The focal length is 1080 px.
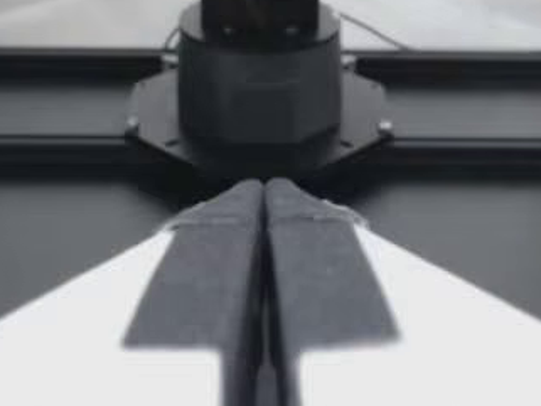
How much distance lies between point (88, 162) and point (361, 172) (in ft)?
0.662

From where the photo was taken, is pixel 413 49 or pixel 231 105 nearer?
pixel 231 105

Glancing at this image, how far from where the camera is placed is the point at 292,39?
75.2 centimetres

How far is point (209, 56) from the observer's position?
751 millimetres

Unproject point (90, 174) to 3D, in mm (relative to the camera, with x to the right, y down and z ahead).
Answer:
(-132, -21, 787)

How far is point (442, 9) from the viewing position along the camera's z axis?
1035mm

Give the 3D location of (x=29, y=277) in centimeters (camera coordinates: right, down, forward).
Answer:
(-15.0, 4.6, 67.5)

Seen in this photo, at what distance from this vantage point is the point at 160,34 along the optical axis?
105.6 cm

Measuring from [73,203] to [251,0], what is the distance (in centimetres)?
18.7

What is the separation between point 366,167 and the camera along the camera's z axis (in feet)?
2.605

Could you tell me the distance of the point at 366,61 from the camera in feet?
3.085

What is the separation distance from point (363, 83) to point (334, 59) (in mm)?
97

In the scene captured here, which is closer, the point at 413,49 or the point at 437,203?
the point at 437,203

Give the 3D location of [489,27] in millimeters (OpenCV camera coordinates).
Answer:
(211, -169, 1030)

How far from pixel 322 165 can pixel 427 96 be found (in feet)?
0.587

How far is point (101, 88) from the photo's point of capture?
91.2 cm

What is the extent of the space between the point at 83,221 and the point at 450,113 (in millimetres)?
318

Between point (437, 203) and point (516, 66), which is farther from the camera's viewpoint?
point (516, 66)

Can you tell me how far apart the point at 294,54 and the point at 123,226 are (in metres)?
0.166

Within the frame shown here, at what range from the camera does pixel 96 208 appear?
747mm

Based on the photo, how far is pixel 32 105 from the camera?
88.5 centimetres
